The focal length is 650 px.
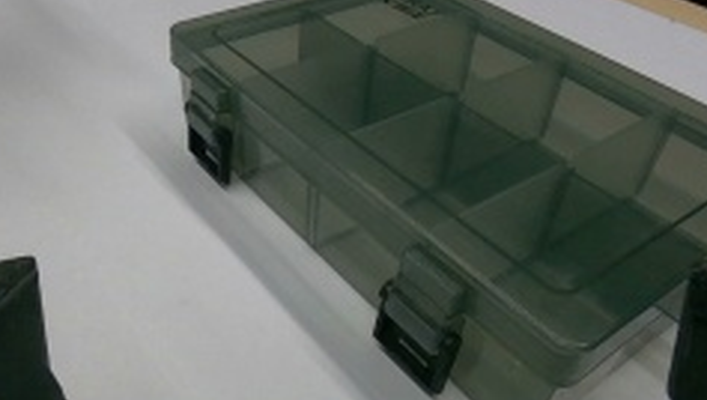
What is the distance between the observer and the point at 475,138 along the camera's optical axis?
239 millimetres

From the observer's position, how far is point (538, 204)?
0.701 feet

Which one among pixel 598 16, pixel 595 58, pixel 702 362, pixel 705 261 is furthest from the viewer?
pixel 598 16

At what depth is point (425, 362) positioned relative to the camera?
0.597 feet

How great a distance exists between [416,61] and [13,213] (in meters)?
0.18

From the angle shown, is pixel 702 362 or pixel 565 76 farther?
pixel 565 76

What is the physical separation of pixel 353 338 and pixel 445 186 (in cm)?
8.4

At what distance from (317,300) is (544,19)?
27.0 centimetres

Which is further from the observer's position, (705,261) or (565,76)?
(565,76)

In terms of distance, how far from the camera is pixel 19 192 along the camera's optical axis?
241mm

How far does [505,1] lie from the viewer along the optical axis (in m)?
0.42

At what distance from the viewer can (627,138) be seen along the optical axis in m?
0.24

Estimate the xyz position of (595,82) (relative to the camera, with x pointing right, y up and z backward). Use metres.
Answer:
(0.095, 0.046, -0.268)

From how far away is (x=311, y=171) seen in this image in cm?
20.7

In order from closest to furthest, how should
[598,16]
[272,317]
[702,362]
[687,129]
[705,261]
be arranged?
[702,362], [705,261], [272,317], [687,129], [598,16]

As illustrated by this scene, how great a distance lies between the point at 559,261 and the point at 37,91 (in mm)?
242

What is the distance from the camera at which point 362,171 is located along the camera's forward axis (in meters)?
0.20

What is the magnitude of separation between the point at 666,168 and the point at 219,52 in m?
0.18

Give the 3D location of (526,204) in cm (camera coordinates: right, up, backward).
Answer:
(5.4, -0.2, -20.8)

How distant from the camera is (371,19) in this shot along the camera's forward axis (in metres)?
0.30

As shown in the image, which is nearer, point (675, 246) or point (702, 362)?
point (702, 362)

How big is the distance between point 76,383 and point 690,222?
0.18 m

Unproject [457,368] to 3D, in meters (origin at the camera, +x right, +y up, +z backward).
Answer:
(0.030, -0.048, -0.186)
